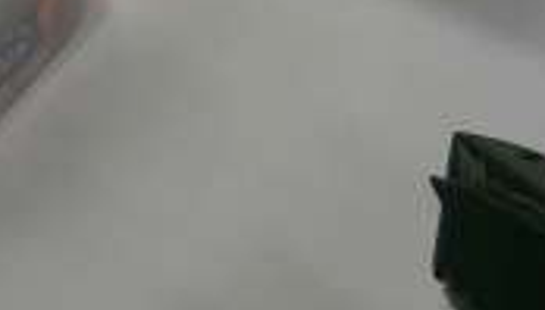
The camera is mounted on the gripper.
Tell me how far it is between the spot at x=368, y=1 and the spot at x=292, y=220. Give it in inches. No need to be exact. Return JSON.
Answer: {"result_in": 3}
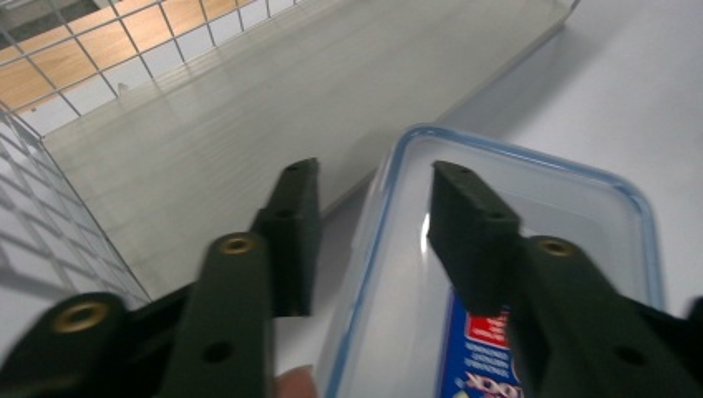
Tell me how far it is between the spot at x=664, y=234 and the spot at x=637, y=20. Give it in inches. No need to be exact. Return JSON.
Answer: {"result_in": 9}
